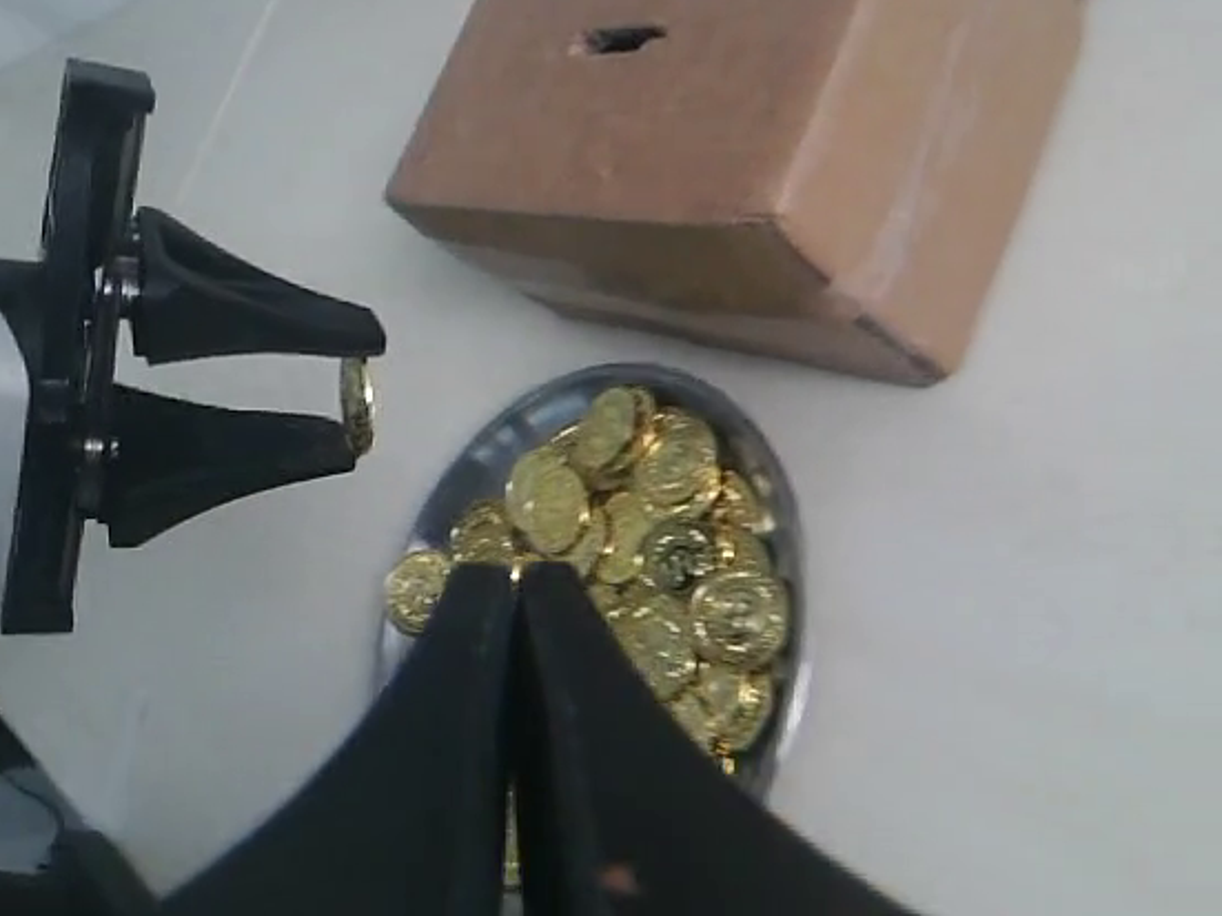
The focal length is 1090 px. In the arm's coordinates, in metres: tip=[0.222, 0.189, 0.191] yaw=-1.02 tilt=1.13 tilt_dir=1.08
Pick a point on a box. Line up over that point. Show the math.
Box: at (741, 112)
Going straight down, the gripper lands at: (1187, 827)
Offset right in the picture: about -0.029 m
Offset up in the picture: about 0.172 m
Picture right, in the arm's axes = (cos(yaw), sin(yaw)) = (cos(-1.02), sin(-1.02)) = (0.523, -0.852)
Picture up, in the arm's axes = (-sin(yaw), cos(yaw)) = (0.852, 0.523)
Move = offset right * picture right + offset up * picture up = -0.029 * (0.523, -0.852) + 0.172 * (0.852, 0.523) = (0.131, 0.115) m
New position = tip + move = (0.222, 0.189) + (0.131, 0.115) = (0.353, 0.304) m
Distance to move = sqrt(0.131^2 + 0.115^2) = 0.174 m
Lined up before the move (within 0.02 m)? 0.174 >= 0.02, so no
